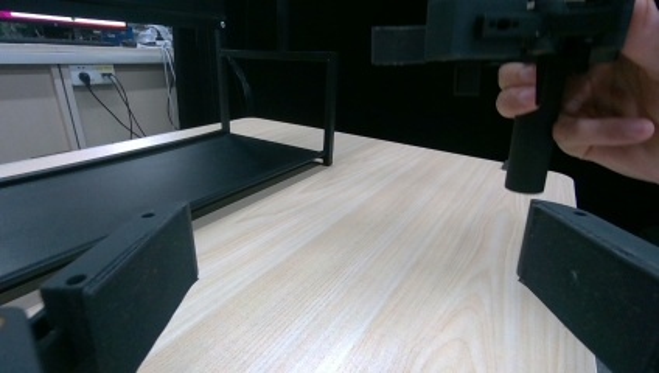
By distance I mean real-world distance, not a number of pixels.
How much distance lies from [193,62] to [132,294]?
5.233 feet

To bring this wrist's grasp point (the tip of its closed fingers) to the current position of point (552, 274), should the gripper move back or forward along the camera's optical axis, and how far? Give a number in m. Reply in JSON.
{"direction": "back", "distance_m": 0.026}

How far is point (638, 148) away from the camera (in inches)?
8.07

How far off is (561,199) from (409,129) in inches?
29.32

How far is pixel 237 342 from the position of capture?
17.0 centimetres

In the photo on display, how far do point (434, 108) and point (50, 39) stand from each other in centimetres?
172.9

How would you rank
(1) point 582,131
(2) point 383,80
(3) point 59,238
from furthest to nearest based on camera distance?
1. (2) point 383,80
2. (3) point 59,238
3. (1) point 582,131

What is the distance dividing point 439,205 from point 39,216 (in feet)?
1.132

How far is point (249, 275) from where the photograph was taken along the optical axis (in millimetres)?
218

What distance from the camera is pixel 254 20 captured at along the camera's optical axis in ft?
4.330

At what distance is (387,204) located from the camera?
0.325 m

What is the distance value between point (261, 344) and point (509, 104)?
209 millimetres

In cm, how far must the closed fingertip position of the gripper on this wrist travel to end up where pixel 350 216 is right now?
18.5

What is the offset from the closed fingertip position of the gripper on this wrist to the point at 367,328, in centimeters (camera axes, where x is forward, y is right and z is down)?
(6.7, 1.1, 6.9)

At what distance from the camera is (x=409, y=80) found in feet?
3.387

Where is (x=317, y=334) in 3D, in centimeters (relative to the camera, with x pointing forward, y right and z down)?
(17.6, -0.6, 7.7)

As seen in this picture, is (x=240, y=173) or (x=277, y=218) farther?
(x=240, y=173)

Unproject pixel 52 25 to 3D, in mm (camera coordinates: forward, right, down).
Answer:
(1553, -1284, -747)

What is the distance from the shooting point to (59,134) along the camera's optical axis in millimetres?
1386

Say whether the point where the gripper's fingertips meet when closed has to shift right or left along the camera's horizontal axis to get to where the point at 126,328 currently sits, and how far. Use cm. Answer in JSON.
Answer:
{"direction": "left", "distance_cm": 4.9}

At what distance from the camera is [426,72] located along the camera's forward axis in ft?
3.265

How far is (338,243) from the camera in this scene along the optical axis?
0.845 ft

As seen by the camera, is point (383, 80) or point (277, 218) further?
point (383, 80)

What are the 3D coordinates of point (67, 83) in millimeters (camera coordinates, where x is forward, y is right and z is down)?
(1359, -1063, -422)

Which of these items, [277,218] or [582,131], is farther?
[277,218]

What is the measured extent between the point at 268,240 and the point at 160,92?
1.716 metres

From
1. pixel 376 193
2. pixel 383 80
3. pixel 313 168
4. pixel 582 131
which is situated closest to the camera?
pixel 582 131
